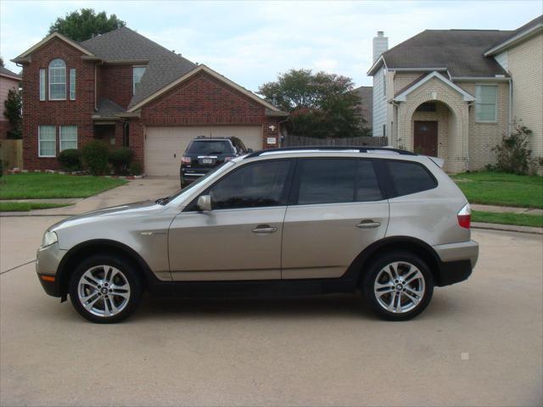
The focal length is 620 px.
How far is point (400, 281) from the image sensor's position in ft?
20.7

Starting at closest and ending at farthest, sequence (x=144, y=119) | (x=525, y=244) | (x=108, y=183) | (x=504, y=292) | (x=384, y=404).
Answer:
(x=384, y=404), (x=504, y=292), (x=525, y=244), (x=108, y=183), (x=144, y=119)

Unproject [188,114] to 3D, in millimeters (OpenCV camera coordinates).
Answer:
(-3639, -3900, 27156)

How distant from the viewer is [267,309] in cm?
692

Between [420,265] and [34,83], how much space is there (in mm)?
28926

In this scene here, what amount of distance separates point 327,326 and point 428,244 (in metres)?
1.33

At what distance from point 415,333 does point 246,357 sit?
176cm

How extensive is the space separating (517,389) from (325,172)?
2803 millimetres

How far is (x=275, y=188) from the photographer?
6398 millimetres

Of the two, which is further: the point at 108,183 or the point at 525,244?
the point at 108,183

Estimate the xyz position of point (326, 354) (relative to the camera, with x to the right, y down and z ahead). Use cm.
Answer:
(48, 133, 543)

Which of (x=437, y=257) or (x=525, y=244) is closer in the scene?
(x=437, y=257)

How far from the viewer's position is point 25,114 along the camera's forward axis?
31.3m

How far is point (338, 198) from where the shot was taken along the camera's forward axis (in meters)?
6.38

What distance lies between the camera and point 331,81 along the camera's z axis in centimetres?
4634

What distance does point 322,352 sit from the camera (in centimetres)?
550

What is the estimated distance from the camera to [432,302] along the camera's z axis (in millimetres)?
7242

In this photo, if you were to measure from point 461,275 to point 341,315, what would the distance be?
1.34 meters

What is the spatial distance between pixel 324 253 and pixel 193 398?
225 cm

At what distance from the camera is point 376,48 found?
36.5m

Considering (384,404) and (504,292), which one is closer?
(384,404)

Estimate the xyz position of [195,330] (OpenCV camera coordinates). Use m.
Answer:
(-0.76, 1.27, 6.16)

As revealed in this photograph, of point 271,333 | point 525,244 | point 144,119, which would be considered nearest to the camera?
point 271,333
